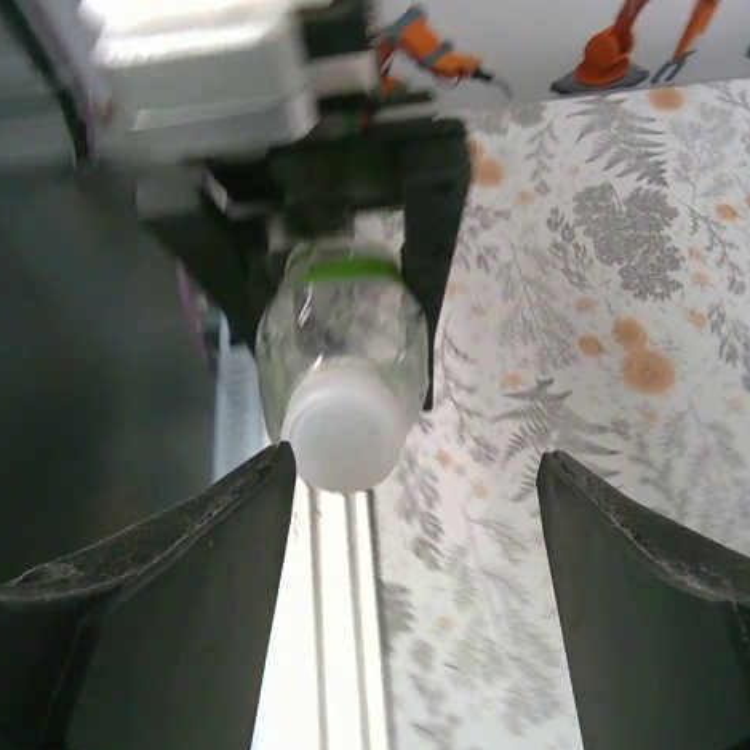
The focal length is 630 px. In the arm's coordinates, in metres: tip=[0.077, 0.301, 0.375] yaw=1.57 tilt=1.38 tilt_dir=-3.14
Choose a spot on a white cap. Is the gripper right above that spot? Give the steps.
White cap: pixel (346, 422)
Going straight down, the gripper lands at: (441, 645)
Gap right in the picture ≈ -0.018 m
Gap up in the picture ≈ 0.014 m
Picture right, in the arm's axes = (cos(yaw), sin(yaw)) = (cos(1.57), sin(1.57)) = (0.001, 1.000)
Picture up, in the arm's axes = (-sin(yaw), cos(yaw)) = (-1.000, 0.001)
Move = gap right × picture right + gap up × picture up = -0.018 × (0.001, 1.000) + 0.014 × (-1.000, 0.001) = (-0.014, -0.018) m
Target = tip + move = (0.077, 0.301) + (-0.014, -0.018) = (0.063, 0.283) m
Distance to move = √((-0.014)² + (-0.018)²) = 0.023 m
Lined up (within 0.02 m)? 0.023 ≥ 0.02, so no
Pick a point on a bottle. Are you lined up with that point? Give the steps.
Bottle: pixel (343, 343)
Going straight down, the gripper lands at: (441, 645)
Gap right in the picture ≈ -0.023 m
Gap up in the picture ≈ 0.047 m
Picture right, in the arm's axes = (cos(yaw), sin(yaw)) = (cos(1.57), sin(1.57)) = (0.001, 1.000)
Picture up, in the arm's axes = (-sin(yaw), cos(yaw)) = (-1.000, 0.001)
Move = gap right × picture right + gap up × picture up = -0.023 × (0.001, 1.000) + 0.047 × (-1.000, 0.001) = (-0.047, -0.023) m
Target = tip + move = (0.077, 0.301) + (-0.047, -0.023) = (0.030, 0.278) m
Distance to move = √((-0.047)² + (-0.023)²) = 0.052 m
Lined up (within 0.02 m)? 0.052 ≥ 0.02, so no
